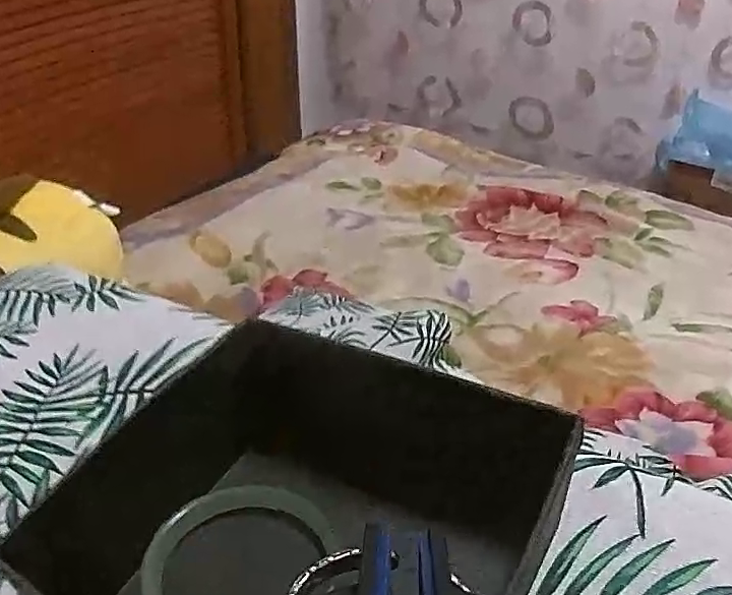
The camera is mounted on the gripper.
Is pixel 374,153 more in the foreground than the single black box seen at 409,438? no
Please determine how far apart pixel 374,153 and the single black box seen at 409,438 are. 1165 millimeters
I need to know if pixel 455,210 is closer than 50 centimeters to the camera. no
